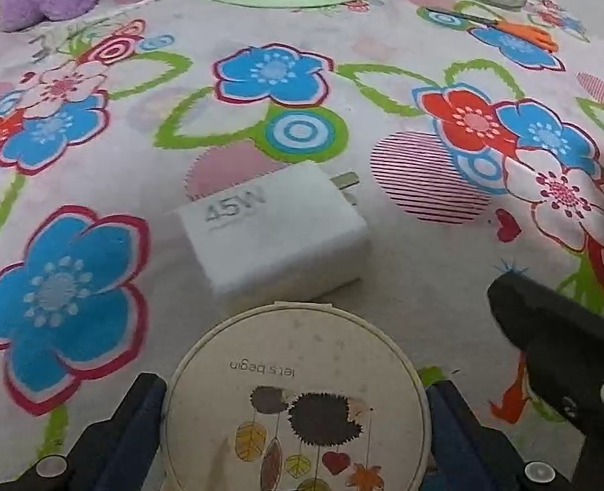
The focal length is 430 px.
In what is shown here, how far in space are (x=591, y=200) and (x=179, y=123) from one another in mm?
227

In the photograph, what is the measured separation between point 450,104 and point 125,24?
0.899ft

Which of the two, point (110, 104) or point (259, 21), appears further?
point (259, 21)

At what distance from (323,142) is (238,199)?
78mm

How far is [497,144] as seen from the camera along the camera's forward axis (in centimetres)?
21.7

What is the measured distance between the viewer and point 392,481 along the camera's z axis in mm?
96

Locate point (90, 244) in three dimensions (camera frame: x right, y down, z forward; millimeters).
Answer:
(-90, -1, 169)

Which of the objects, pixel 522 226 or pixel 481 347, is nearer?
pixel 481 347

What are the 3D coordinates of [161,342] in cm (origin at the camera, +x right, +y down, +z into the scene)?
(-4.9, 3.4, 14.3)

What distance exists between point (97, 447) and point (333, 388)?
0.063 metres

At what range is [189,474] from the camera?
0.097 m

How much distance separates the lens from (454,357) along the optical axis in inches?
5.58

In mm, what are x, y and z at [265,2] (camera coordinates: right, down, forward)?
(-30, -209, 327)

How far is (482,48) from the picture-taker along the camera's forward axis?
0.297 m

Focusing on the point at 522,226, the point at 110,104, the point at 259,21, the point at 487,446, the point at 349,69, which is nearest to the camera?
the point at 487,446

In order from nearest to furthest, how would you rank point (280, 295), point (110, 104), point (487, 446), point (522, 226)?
1. point (487, 446)
2. point (280, 295)
3. point (522, 226)
4. point (110, 104)

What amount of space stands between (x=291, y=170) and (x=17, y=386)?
13.2 cm

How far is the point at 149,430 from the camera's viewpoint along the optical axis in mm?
97

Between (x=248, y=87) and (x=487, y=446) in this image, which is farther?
(x=248, y=87)

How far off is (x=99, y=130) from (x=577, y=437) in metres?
0.270

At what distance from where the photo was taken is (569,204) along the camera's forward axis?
0.192m

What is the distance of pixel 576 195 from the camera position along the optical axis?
0.197 m

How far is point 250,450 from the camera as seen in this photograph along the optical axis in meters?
0.101
